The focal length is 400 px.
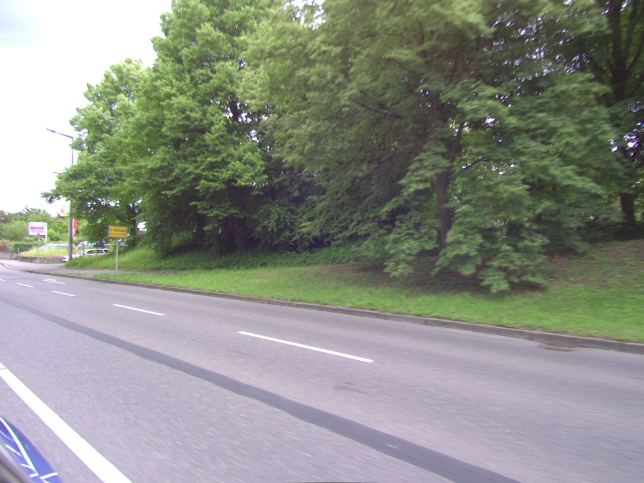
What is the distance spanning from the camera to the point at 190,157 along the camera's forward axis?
23.5 metres

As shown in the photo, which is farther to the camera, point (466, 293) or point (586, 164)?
point (586, 164)

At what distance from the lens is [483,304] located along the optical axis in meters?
9.07

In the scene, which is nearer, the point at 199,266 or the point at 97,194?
the point at 199,266

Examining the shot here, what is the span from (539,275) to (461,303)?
337 cm

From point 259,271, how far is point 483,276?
11.3 m

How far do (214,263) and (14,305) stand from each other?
13.5 metres

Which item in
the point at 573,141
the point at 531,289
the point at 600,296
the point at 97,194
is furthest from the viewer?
the point at 97,194

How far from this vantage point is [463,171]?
11.5 metres

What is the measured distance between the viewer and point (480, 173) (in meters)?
10.6

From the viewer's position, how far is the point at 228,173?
64.6ft

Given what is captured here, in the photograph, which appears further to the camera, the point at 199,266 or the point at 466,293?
the point at 199,266

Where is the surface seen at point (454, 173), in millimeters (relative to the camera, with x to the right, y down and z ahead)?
(3824, -1914, 11453)

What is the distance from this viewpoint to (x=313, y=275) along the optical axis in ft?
50.8

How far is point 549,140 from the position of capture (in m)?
9.53

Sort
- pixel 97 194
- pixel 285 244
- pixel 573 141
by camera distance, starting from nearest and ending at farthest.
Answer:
pixel 573 141 → pixel 285 244 → pixel 97 194

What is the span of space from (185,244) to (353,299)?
2496 centimetres

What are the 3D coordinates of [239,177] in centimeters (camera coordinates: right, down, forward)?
(-408, -308, 2005)

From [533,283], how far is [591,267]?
162cm

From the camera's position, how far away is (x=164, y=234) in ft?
91.3

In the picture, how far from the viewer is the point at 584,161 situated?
11.1 m

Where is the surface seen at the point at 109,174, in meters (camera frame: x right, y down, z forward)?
(-16.41, -5.02, 31.63)

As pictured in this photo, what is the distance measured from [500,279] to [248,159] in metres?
13.6
